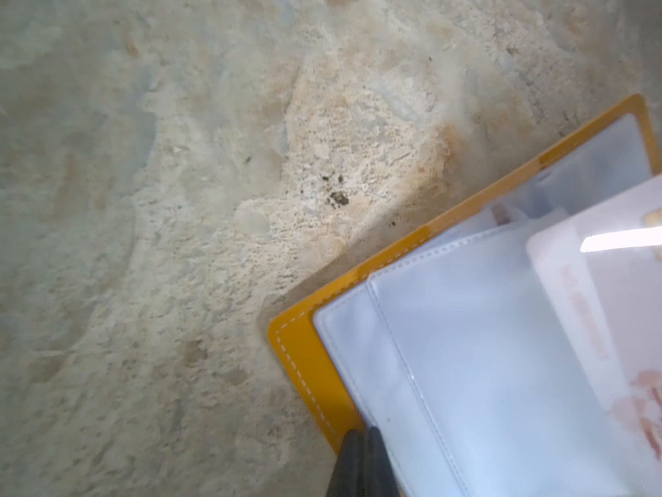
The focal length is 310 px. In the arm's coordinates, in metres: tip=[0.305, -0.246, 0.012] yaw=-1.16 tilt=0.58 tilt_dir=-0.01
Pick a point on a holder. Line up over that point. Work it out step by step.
Holder: at (303, 356)
Going straight down, the gripper lands at: (352, 436)
Gap right in the picture ≈ -0.016 m
Gap up in the picture ≈ 0.026 m
Picture right, in the arm's axes = (cos(yaw), sin(yaw)) = (cos(-1.16), sin(-1.16)) = (0.399, -0.917)
Picture up, in the arm's axes = (-sin(yaw), cos(yaw)) = (0.917, 0.399)
Move = gap right × picture right + gap up × picture up = -0.016 × (0.399, -0.917) + 0.026 × (0.917, 0.399) = (0.017, 0.025) m
Target = tip + move = (0.305, -0.246) + (0.017, 0.025) = (0.322, -0.221) m
Length of the move = √(0.017² + 0.025²) = 0.030 m
Lined up already (within 0.02 m)? 0.030 ≥ 0.02, so no
